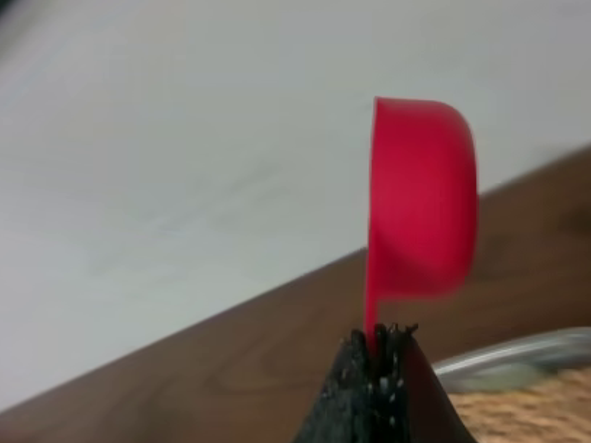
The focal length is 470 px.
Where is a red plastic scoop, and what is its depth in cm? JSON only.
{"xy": [424, 183], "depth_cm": 9.5}
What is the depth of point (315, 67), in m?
0.401
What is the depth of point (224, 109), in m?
0.429
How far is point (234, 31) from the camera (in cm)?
38.4
